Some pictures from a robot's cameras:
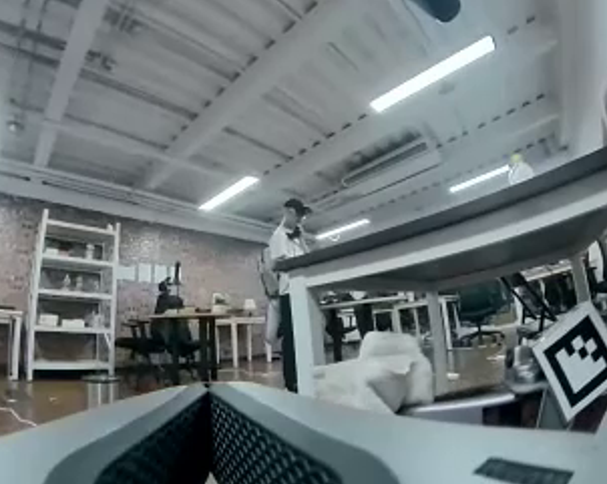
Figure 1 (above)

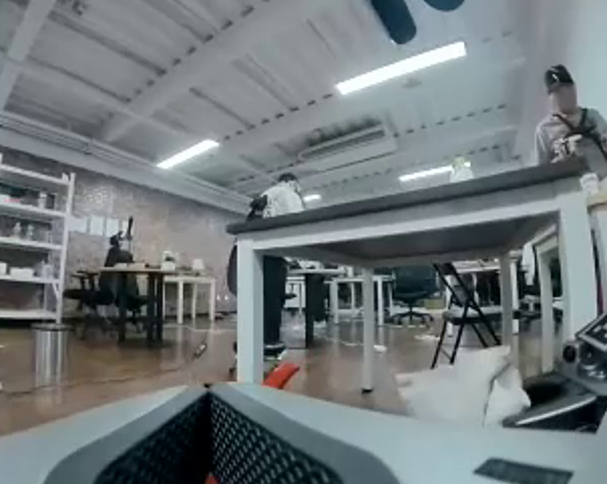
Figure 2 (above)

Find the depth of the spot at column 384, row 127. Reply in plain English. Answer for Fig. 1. From where the picture was taken, the spot at column 384, row 127 is about 3.85 m away.
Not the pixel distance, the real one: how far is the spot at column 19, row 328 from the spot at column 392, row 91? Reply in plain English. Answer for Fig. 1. The actual distance between the spot at column 19, row 328 and the spot at column 392, row 91 is close to 4.57 m.
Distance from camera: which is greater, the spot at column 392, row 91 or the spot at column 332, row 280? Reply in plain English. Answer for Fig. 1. Between the spot at column 392, row 91 and the spot at column 332, row 280, the object deeper in the scene is the spot at column 392, row 91.
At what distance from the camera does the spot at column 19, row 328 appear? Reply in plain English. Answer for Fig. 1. The spot at column 19, row 328 sits 2.32 m from the camera.
